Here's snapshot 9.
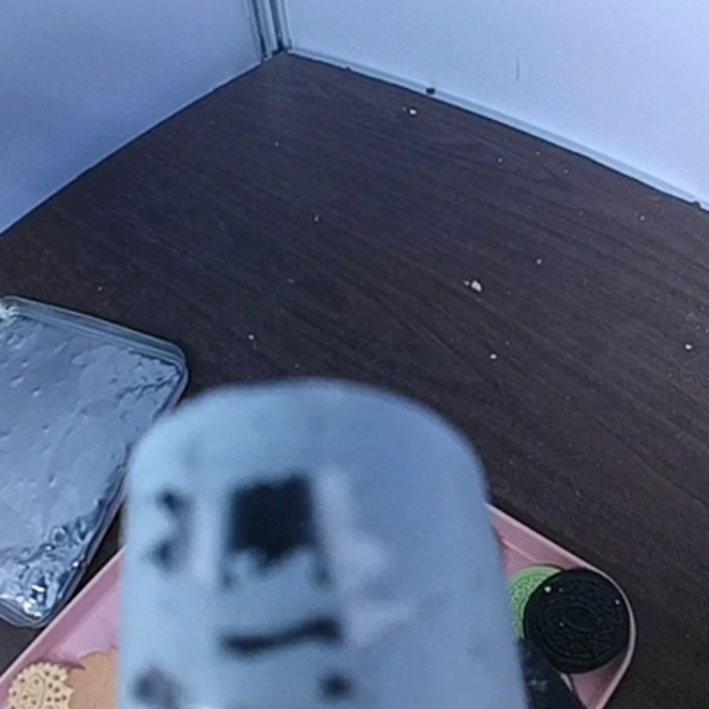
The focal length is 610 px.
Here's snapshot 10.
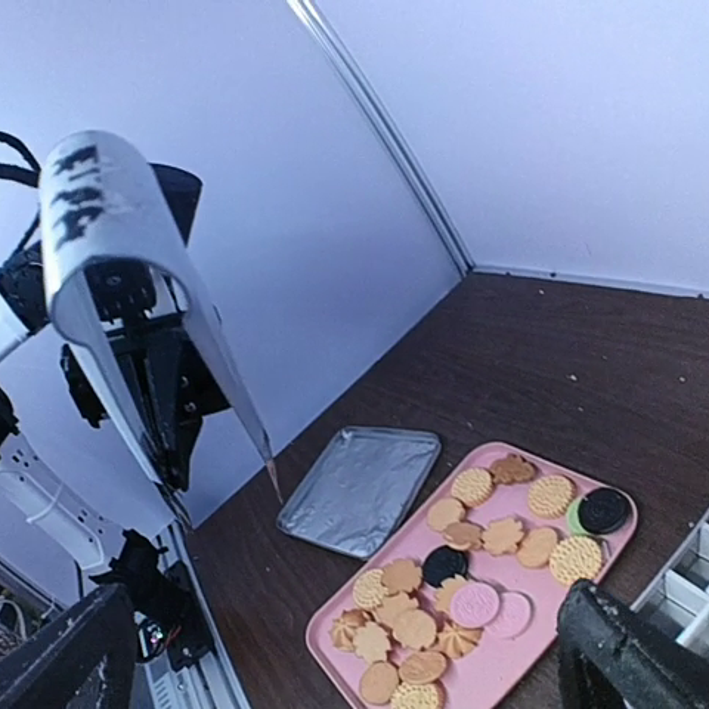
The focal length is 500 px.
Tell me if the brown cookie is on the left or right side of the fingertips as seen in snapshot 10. Right.
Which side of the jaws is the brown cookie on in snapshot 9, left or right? Left.
